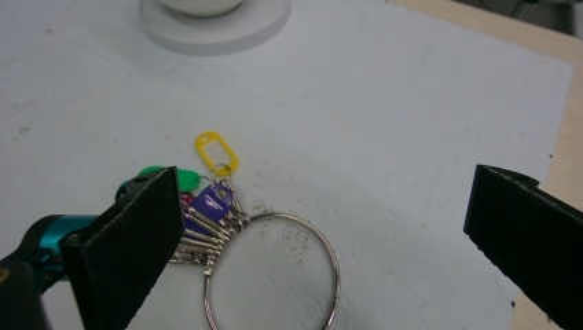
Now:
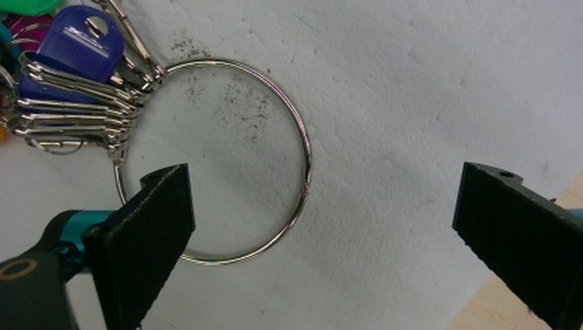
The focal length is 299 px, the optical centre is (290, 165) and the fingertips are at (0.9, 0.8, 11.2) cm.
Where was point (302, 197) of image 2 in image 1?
[334, 301]
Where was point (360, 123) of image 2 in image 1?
[368, 250]
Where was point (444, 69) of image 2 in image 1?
[411, 218]
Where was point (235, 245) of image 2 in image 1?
out of view
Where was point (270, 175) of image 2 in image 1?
[311, 287]
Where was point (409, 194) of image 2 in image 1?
[409, 299]
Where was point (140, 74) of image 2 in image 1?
[235, 220]
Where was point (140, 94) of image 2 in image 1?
[233, 231]
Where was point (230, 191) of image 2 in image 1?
[283, 300]
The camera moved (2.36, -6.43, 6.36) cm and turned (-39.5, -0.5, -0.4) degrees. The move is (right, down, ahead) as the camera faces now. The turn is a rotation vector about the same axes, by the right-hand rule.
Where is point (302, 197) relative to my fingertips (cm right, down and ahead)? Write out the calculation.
In image 1: (334, 301)
Lens distortion: small
Corrected for the turn = (334, 301) rotated by (39.5, 0.5, 0.4) degrees = (334, 85)
Disparity in y = 85 - 197 = -112 px
Pixels from centre = 85 - 165 = -80 px
Depth = (focal length · move down - pixels from centre · move ahead) / disparity = (299 · (-6.43) - (-80) · 6.36) / (-112) = (-1922.57 - (-508.8)) / (-112) = -1413.77 / (-112) = 12.6 cm
Right of the camera = (x - centre x) · depth / focal length = (302 - 290) · 12.6 / 299 = 0.5 cm
Down from the camera = (y - centre y) · depth / focal length = (197 - 165) · 12.6 / 299 = 1.3 cm
From the fingertips = (right, down, depth) - fingertips = (0.5, 1.3, 12.6) - (0.9, 0.8, 11.2) = (-0.4, 0.5, 1.4) cm
Between the fingers? maybe
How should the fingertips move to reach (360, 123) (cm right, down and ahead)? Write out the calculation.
In image 1: (368, 250)
Lens distortion: small
Corrected for the turn = (368, 250) rotated by (39.5, 0.5, 0.4) degrees = (375, 35)
Disparity in y = 35 - 123 = -88 px
Pixels from centre = 35 - 165 = -130 px
Depth = (focal length · move down - pixels from centre · move ahead) / disparity = (299 · (-6.43) - (-130) · 6.36) / (-88) = (-1922.57 - (-826.8)) / (-88) = -1095.77 / (-88) = 12.5 cm
Right of the camera = (x - centre x) · depth / focal length = (360 - 290) · 12.5 / 299 = 2.9 cm
Down from the camera = (y - centre y) · depth / focal length = (123 - 165) · 12.5 / 299 = -1.8 cm
From the fingertips = (right, down, depth) - fingertips = (2.9, -1.8, 12.5) - (0.9, 0.8, 11.2) = (2.0, -2.6, 1.3) cm
Between the fingers? no
